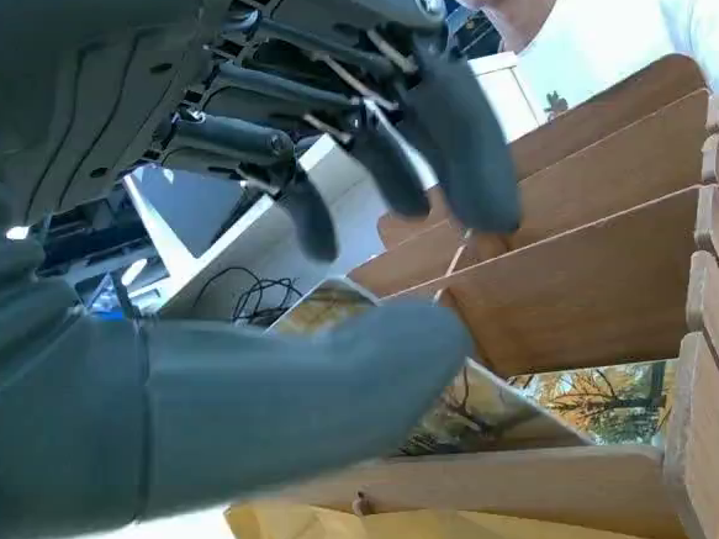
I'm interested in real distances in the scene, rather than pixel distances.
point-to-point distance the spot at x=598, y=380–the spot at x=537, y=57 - 74.4 centimeters
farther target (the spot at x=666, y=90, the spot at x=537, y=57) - The spot at x=537, y=57
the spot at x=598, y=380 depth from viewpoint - 14.9 centimeters
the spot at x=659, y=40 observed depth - 65.6 centimeters
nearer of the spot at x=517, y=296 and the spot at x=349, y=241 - The spot at x=517, y=296
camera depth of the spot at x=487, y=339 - 19.1 centimeters
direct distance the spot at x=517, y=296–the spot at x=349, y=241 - 64.8 centimeters
